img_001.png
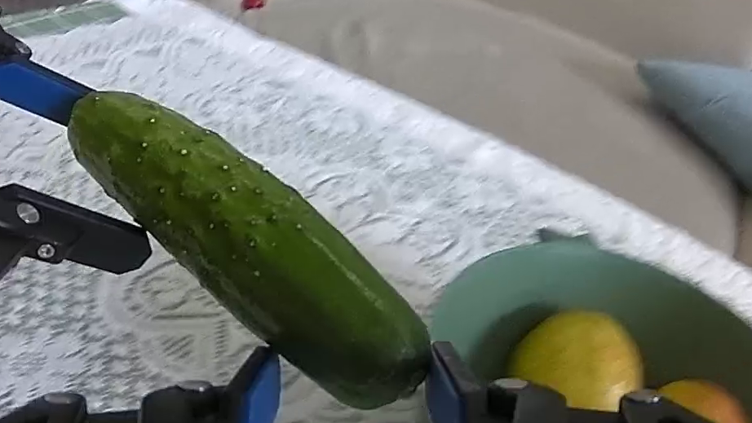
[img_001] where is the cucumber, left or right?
Left.

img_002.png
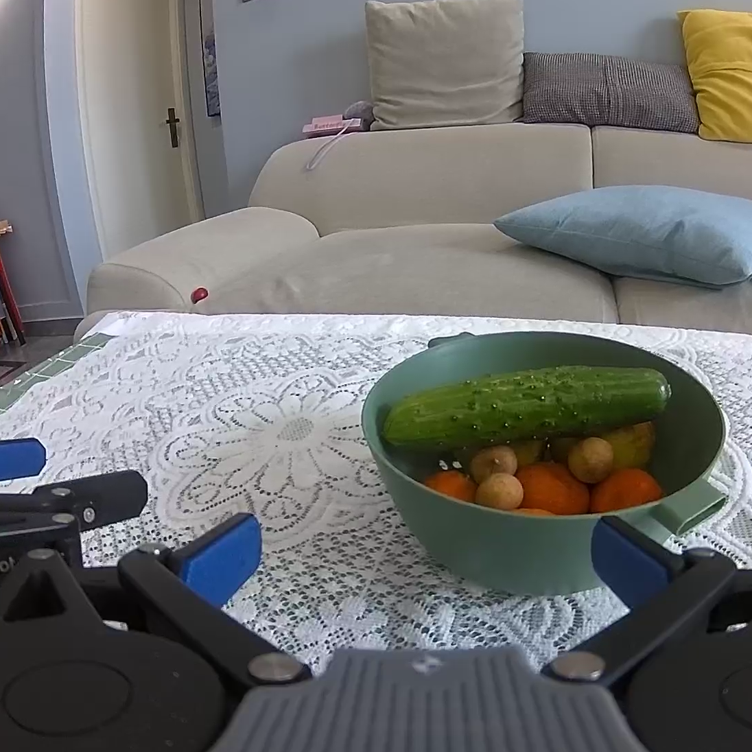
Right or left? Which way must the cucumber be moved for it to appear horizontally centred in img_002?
Left.

